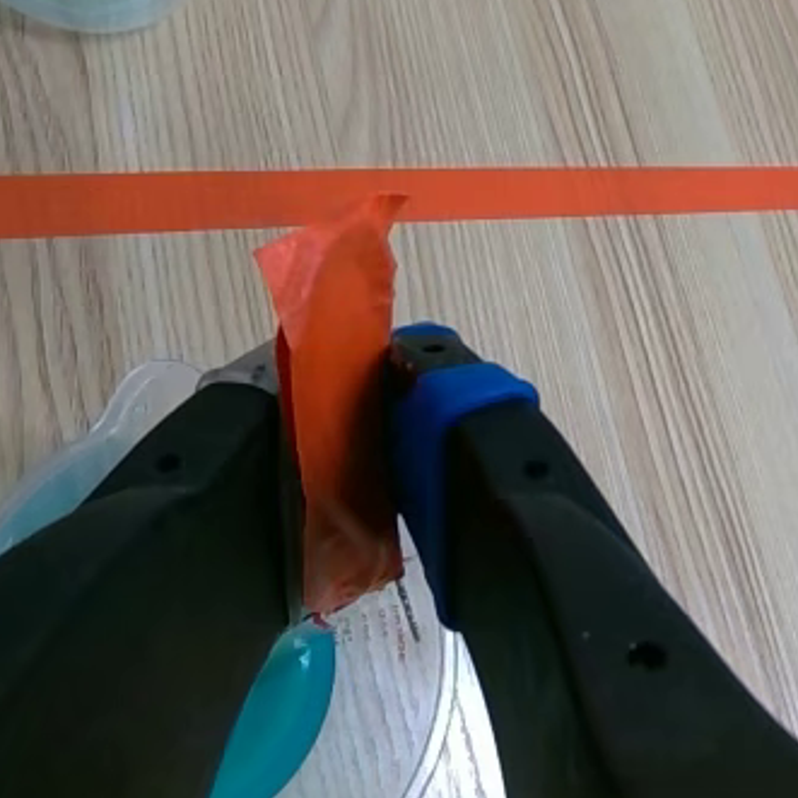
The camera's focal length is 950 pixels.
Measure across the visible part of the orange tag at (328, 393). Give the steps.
Physical size ≈ 5.2 cm
Edge pixels: (326, 613), (331, 220)
Apparent size = √((331 − 326)² + (613 − 220)²) = 393 px
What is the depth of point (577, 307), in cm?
33.6
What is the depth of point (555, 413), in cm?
31.8
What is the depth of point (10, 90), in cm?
28.0
